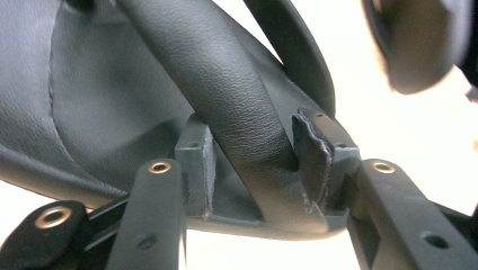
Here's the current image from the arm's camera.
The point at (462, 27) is 8.7 centimeters above the table.
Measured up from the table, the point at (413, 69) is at 3.5 centimeters.
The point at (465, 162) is 0.0 centimeters above the table.
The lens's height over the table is 16.6 centimeters.
